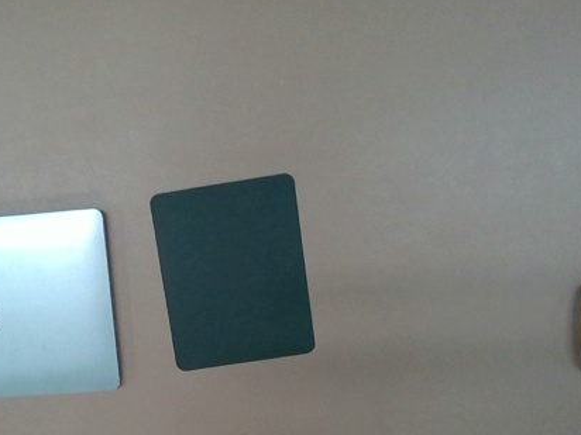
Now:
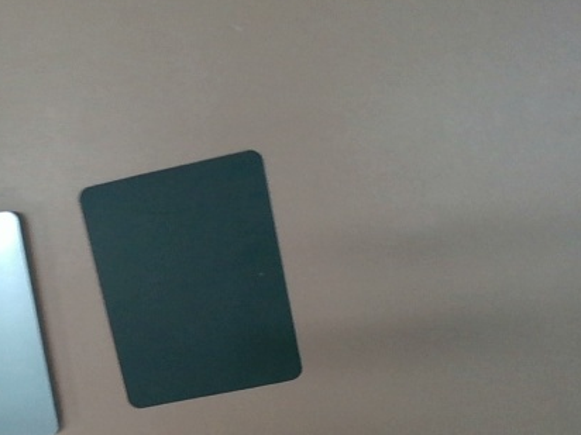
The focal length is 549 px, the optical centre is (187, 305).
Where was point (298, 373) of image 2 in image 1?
[311, 348]
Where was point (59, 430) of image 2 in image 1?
[120, 385]
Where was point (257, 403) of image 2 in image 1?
[278, 370]
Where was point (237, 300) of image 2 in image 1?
[268, 288]
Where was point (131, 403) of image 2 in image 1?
[179, 366]
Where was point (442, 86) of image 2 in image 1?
[431, 135]
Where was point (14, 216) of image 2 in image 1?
[99, 212]
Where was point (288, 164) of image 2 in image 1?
[313, 185]
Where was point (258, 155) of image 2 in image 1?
[291, 178]
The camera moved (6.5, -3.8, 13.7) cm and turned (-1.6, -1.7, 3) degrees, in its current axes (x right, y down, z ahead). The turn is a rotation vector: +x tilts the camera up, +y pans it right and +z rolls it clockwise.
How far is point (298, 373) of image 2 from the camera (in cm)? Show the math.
In image 1: (311, 348)
Lens distortion: small
Without the rotation = (311, 348) rotated by (1.6, 1.7, -3) degrees = (330, 326)
Parallax in y = 326 - 373 = -47 px
Pixels from centre = 326 - 305 = 21 px
Depth = (focal length * move down - pixels from centre * move ahead) / parallax = (549 * (-3.8) - 21 * 13.7) / (-47) = (-2086.2 - 287.7) / (-47) = -2373.9 / (-47) = 50.5 cm
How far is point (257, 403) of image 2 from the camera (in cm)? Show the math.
In image 1: (278, 370)
Lens distortion: small
Without the rotation = (278, 370) rotated by (1.6, 1.7, -3) degrees = (297, 350)
Parallax in y = 350 - 403 = -53 px
Pixels from centre = 350 - 305 = 45 px
Depth = (focal length * move down - pixels from centre * move ahead) / parallax = (549 * (-3.8) - 45 * 13.7) / (-53) = (-2086.2 - 616.5) / (-53) = -2702.7 / (-53) = 51.0 cm
